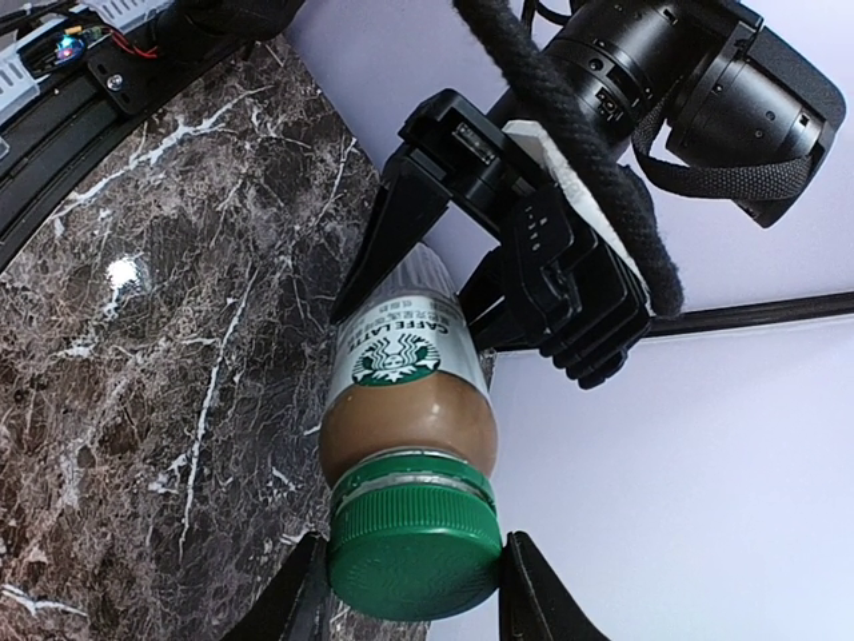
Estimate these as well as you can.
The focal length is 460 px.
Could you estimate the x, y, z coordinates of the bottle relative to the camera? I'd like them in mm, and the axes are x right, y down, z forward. (-2, 25, 106)
